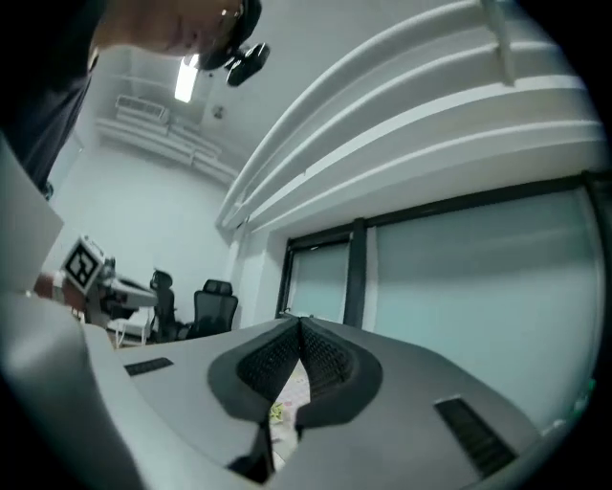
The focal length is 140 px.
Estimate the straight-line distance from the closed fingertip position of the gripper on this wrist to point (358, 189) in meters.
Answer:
0.864

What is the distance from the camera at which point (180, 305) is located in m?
1.500

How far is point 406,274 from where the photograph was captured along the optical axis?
775mm

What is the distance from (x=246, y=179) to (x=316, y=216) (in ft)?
2.067

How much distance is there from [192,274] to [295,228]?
5.293 feet

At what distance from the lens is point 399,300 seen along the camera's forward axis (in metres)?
0.762

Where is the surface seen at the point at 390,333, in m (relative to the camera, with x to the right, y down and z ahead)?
(0.523, 0.546, 0.733)

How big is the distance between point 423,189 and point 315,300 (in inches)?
46.06

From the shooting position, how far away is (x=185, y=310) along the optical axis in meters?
1.531

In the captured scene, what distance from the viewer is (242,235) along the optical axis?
1.918 meters

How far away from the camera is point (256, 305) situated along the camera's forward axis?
4.432ft

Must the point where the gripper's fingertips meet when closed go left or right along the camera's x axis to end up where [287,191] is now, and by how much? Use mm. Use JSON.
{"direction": "left", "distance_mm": 156}

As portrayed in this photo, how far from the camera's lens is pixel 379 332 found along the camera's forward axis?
788 mm

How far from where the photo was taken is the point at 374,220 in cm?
98.3

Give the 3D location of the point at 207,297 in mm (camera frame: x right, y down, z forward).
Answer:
(-1108, 587, 1387)

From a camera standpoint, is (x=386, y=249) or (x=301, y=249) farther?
(x=301, y=249)

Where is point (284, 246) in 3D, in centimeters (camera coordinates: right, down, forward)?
(-24.9, 1.8, 167.8)

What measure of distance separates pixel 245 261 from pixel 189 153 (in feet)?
5.791

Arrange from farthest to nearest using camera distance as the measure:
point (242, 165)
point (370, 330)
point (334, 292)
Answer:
1. point (242, 165)
2. point (334, 292)
3. point (370, 330)

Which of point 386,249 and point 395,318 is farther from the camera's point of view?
point 386,249

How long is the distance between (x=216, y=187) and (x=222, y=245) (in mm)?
986

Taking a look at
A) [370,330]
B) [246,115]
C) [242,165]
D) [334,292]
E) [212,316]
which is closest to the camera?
[370,330]

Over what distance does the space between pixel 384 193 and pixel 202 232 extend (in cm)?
229.5

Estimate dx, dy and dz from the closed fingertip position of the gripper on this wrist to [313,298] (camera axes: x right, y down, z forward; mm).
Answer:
(76, 443, 1190)

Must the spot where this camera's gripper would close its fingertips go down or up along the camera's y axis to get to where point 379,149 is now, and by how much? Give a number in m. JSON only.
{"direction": "up", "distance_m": 0.591}

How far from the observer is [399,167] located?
24.87 inches

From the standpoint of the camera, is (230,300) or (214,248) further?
(214,248)
